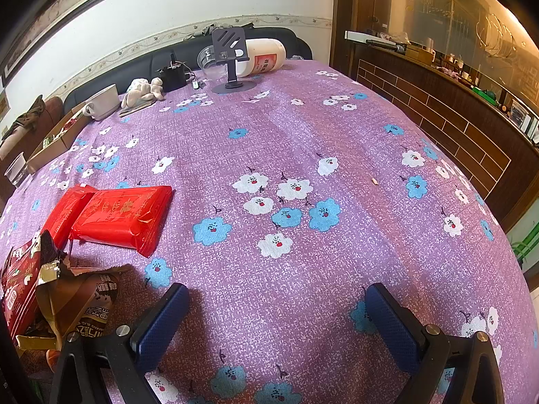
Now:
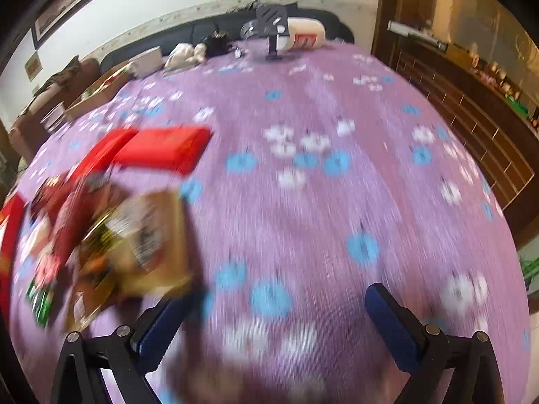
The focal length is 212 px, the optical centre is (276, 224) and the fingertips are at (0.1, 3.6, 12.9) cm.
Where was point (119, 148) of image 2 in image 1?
[75, 216]
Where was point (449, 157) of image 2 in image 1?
[442, 180]
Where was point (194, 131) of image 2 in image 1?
[153, 193]
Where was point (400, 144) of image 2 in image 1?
[390, 177]
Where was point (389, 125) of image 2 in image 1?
[374, 154]
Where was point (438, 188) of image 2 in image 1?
[440, 223]
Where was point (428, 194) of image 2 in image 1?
[431, 233]
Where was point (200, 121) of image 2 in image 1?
[159, 176]
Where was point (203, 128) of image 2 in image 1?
[163, 186]
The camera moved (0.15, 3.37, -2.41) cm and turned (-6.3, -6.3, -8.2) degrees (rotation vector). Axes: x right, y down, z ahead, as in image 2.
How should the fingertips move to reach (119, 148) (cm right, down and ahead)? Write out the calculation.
Match in image 1: (75, 216)
Lens distortion: too large to triangulate
Estimated depth ≈ 18.0 cm
Right of the camera ≈ -17.9 cm
Down from the camera ≈ -8.8 cm
Offset = (right, down, depth) - fingertips = (-17.9, -8.8, 18.0) - (0.1, 3.6, 12.9) = (-18.0, -12.4, 5.1) cm
Between the fingers? no
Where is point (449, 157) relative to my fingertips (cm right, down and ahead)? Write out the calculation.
Match in image 1: (442, 180)
Lens distortion: too large to triangulate
Estimated depth ≈ 14.7 cm
Right of the camera ≈ 16.9 cm
Down from the camera ≈ -6.6 cm
Offset = (right, down, depth) - fingertips = (16.9, -6.6, 14.7) - (0.1, 3.6, 12.9) = (16.8, -10.2, 1.8) cm
Between the fingers? no
